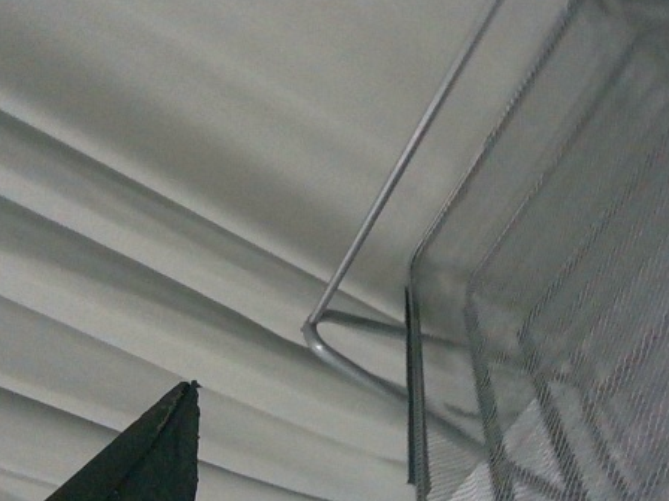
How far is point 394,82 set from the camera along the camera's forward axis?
44.7 centimetres

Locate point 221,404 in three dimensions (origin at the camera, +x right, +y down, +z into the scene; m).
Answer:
(-0.109, 0.151, 0.585)

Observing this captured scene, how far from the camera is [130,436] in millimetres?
83

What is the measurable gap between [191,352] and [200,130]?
0.640ft

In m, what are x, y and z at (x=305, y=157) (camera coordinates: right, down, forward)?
(-0.023, -0.075, 0.479)

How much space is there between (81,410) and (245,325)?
0.202 metres

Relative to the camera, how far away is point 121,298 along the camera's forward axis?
1.721 ft

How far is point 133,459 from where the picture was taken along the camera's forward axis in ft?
0.258

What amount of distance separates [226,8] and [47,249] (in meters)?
0.251

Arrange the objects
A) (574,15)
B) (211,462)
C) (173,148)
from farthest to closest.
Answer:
(211,462) > (173,148) > (574,15)

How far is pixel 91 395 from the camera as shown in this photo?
1.928ft

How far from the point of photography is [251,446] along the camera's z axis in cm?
60.3

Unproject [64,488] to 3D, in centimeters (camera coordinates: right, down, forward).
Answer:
(-3.3, 2.9, 7.4)

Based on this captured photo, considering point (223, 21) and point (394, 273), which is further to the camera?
point (394, 273)

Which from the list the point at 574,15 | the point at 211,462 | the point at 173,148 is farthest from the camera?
the point at 211,462

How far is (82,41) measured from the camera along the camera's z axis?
450 millimetres

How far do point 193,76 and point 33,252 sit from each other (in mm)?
204

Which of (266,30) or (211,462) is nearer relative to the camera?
(266,30)

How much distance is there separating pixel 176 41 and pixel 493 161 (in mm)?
263

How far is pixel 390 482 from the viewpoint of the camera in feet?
2.064

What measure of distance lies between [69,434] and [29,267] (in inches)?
7.81

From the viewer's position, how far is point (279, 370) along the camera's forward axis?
1.776 feet
